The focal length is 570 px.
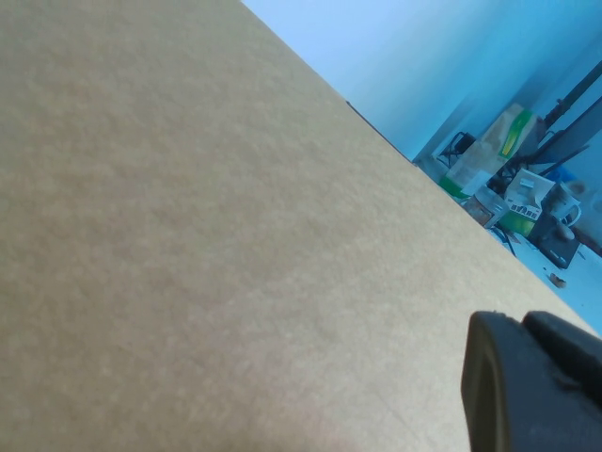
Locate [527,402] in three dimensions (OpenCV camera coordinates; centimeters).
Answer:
(3.3, 2.5, 8.5)

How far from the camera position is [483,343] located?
0.352 ft

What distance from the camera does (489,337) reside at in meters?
0.105

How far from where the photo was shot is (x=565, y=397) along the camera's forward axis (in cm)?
8.7

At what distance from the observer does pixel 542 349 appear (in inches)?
3.96

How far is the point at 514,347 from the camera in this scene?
10.1 cm

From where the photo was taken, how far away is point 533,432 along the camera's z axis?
7.8 cm

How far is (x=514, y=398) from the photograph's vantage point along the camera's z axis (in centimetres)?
8.7

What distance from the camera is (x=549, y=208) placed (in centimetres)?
121.5

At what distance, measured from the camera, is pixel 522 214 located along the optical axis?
1160 millimetres
